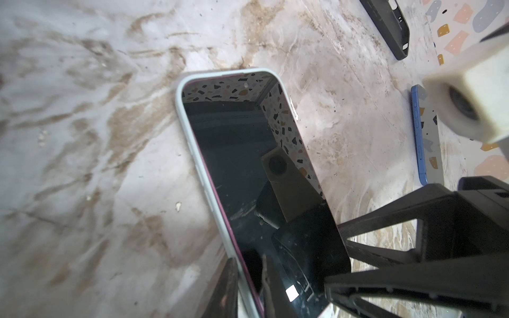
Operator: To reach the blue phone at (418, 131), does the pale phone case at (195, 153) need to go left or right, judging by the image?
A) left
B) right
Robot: B
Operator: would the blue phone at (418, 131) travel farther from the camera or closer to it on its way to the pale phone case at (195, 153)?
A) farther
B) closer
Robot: B
